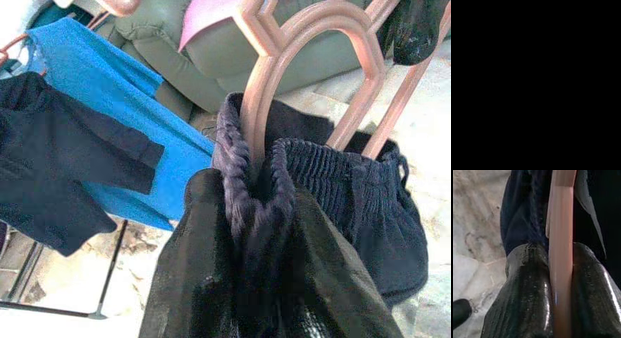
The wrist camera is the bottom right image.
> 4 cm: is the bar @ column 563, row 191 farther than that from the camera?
yes
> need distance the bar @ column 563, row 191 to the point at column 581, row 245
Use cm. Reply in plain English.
Measured point to point, the bar @ column 563, row 191 and the point at column 581, row 245 are 1.8 cm apart.
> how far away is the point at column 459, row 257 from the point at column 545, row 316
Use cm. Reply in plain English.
The 3D distance between the point at column 545, row 316 and the point at column 459, row 257 comes to 79.4 cm.
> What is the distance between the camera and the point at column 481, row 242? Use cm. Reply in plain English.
The z-distance from the camera to the point at column 481, row 242 is 83.9 cm.
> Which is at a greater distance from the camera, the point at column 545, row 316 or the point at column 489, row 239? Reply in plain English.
As for the point at column 545, row 316 and the point at column 489, row 239, the farther away is the point at column 489, row 239.
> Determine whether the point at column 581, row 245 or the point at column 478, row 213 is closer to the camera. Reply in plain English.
Of the point at column 581, row 245 and the point at column 478, row 213, the shallower in depth is the point at column 581, row 245.
